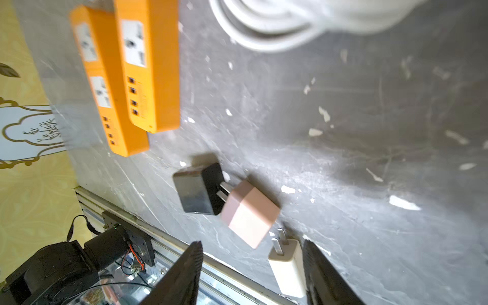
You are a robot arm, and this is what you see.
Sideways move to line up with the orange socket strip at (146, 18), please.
Roughly 0.081 m left for the orange socket strip at (146, 18).

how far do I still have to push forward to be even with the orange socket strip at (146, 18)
0.100 m along the approach axis.

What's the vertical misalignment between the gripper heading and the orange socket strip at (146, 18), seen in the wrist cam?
Looks like 0.116 m up.

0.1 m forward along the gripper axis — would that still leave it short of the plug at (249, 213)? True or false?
False

